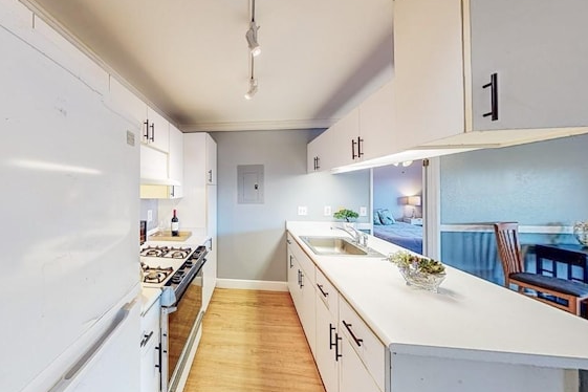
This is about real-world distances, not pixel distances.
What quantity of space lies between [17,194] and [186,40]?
5.06 feet

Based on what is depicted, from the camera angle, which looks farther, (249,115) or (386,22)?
(249,115)

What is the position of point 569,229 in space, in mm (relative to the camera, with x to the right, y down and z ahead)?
(2883, 339, 2589)

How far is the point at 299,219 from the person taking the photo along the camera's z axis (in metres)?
3.51

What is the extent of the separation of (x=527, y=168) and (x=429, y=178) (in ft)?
3.43

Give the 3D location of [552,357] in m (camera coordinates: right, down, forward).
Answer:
(0.80, 0.50, 0.78)

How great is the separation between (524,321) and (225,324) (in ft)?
7.96

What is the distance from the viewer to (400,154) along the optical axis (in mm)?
1472

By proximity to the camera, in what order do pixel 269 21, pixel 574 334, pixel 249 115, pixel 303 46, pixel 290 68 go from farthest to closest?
pixel 249 115 > pixel 290 68 > pixel 303 46 > pixel 269 21 > pixel 574 334

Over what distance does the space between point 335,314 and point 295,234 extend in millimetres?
1437

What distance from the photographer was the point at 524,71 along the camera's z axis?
2.70 ft

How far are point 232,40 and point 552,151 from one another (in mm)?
3319

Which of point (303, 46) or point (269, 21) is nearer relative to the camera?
point (269, 21)

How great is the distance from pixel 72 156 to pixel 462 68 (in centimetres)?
118

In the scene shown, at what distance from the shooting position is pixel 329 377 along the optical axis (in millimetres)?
1615

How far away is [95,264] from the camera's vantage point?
0.65 metres

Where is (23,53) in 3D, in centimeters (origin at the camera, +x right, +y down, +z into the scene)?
(-47, -25, 43)

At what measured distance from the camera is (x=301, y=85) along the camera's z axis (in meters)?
2.28

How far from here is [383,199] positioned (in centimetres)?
489

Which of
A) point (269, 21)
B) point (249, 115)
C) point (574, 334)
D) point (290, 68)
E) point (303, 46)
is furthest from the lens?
point (249, 115)

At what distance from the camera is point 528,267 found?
2.67m

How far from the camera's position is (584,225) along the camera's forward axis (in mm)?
2479
